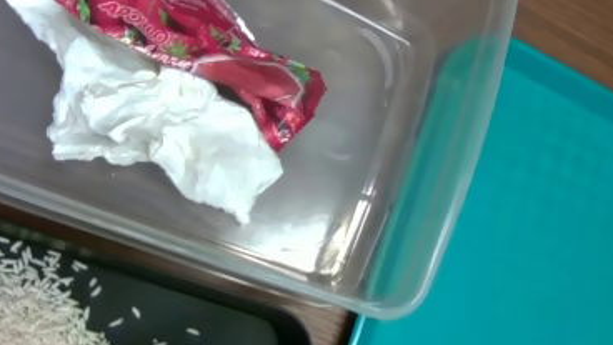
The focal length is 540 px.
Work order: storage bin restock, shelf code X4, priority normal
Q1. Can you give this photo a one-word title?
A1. Leftovers

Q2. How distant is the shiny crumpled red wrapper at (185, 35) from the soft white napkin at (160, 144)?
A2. Around 5.4 centimetres

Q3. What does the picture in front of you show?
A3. A clear plastic container holding a crumpled white tissue and a red wrapper sits on a wooden surface, beside a teal tray and a black tray with rice grains.

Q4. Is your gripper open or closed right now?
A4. Can't tell, it's not visible

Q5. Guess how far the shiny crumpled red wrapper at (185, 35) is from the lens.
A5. Around 27.7 centimetres

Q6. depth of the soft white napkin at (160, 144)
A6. Around 27.9 centimetres

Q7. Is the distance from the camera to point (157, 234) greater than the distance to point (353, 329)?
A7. No

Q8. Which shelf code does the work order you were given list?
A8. Shelf code X4

